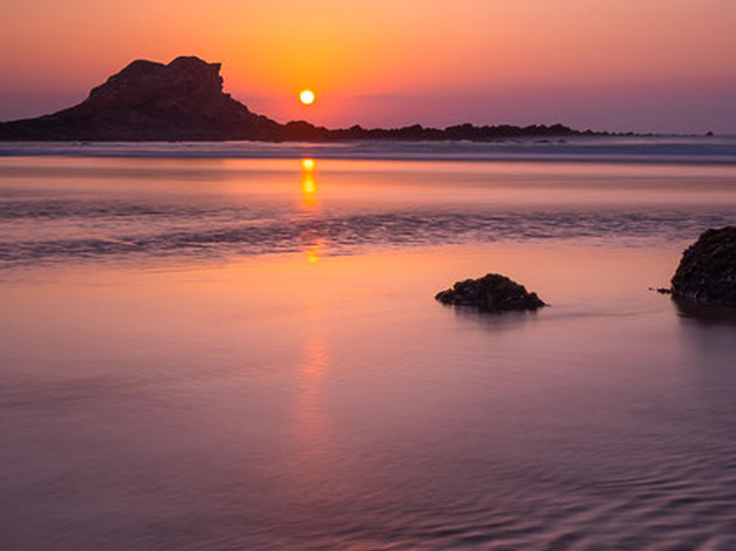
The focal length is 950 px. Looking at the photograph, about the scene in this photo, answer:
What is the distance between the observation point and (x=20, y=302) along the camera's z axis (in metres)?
12.8

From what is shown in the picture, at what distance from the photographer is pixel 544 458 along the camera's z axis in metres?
5.98

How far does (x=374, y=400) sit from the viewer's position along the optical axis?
770 cm

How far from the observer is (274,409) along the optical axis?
7540 millimetres

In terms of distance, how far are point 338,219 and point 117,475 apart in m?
19.4

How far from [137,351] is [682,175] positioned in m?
43.6

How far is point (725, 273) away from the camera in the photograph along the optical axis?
11.7 metres

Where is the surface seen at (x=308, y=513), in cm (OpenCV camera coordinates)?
(-32, 131, 531)

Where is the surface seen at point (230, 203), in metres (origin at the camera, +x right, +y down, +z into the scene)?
(-4.33, -2.31, 31.42)

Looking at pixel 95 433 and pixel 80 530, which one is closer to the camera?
pixel 80 530

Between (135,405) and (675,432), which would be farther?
(135,405)

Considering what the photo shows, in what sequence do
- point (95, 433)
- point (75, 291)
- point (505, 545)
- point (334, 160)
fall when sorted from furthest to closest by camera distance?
point (334, 160)
point (75, 291)
point (95, 433)
point (505, 545)

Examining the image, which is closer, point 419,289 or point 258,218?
point 419,289

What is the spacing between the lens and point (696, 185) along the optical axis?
39.6 metres

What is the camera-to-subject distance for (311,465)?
20.1ft

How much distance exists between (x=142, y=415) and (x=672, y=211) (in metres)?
21.8

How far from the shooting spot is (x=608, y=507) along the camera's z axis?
5.05 m

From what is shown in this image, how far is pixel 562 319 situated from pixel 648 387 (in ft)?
10.8

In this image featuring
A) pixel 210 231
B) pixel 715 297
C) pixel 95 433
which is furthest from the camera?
pixel 210 231

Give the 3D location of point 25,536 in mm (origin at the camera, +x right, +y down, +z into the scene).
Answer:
(-1723, 1338, 5145)

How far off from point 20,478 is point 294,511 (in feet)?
5.95

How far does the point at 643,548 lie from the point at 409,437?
2.40 m

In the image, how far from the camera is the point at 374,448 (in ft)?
21.0
